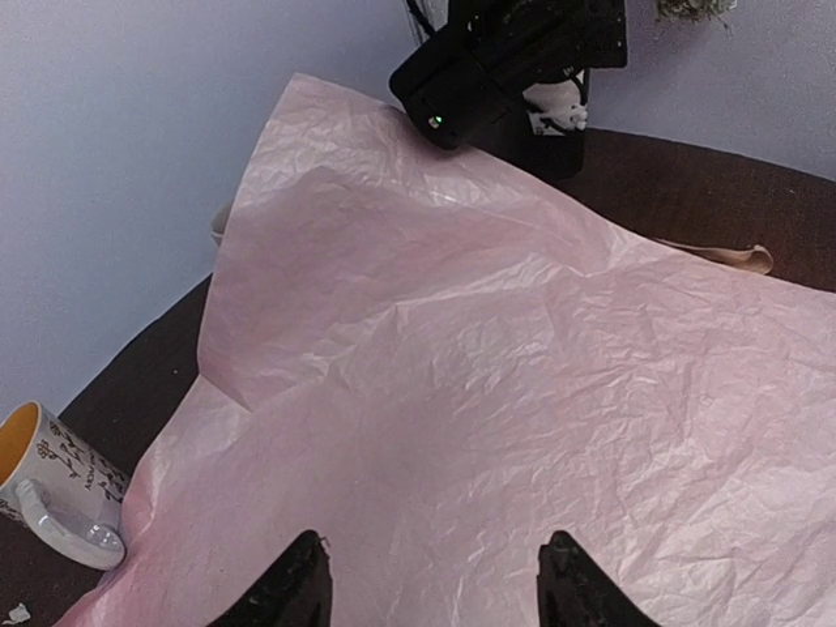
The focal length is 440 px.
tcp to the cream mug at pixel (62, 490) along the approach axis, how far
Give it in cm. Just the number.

8.4

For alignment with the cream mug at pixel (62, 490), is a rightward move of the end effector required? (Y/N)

N

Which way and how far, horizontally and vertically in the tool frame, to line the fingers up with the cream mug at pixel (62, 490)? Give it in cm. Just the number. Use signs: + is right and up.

-25.4, -10.4

